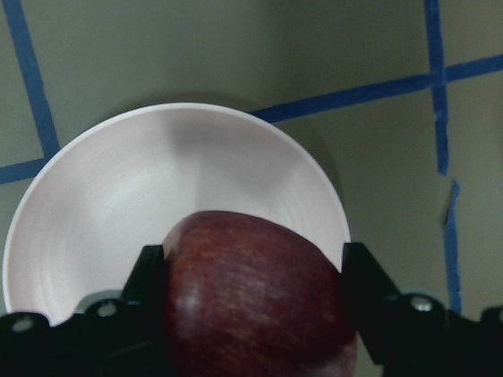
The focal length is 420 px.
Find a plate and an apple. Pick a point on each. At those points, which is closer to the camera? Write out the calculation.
Plate: pixel (157, 164), depth ≈ 24.9 cm
Apple: pixel (255, 309), depth ≈ 12.3 cm
Depths: 12.3 < 24.9
Closer to the camera: apple
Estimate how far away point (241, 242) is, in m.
0.14
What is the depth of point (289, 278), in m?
0.13
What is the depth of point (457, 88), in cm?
26.6
